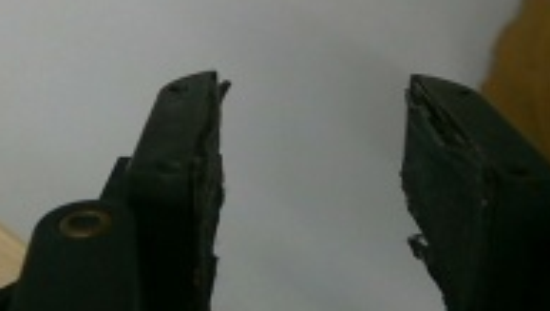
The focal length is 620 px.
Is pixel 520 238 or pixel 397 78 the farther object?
pixel 397 78

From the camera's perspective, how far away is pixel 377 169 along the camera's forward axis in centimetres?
19.6

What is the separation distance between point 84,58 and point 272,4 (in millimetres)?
64

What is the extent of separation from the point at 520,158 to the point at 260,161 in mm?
125

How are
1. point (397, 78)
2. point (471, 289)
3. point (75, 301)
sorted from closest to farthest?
point (75, 301)
point (471, 289)
point (397, 78)

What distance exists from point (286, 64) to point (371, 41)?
1.10 inches

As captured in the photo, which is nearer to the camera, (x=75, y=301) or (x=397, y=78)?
(x=75, y=301)

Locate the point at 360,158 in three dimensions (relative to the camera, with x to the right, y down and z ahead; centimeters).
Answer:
(2.7, 0.0, 19.6)

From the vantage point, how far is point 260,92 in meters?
0.20

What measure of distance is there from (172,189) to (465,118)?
0.139ft

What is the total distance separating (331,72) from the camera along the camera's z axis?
0.641 ft

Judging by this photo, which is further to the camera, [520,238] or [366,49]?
[366,49]

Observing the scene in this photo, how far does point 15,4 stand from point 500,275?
0.18 metres

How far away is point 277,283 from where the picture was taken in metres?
0.20

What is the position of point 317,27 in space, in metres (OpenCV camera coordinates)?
(0.014, -0.041, 0.195)

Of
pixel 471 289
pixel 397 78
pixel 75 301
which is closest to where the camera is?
pixel 75 301

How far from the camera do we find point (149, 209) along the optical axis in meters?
0.08

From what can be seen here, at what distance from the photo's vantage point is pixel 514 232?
7.6cm

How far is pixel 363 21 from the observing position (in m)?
0.19

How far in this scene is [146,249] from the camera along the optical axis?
7.8cm

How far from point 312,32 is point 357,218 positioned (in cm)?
6.0

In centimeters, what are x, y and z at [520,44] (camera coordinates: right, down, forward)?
(7.0, -3.2, 17.7)

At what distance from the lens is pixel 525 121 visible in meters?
0.17
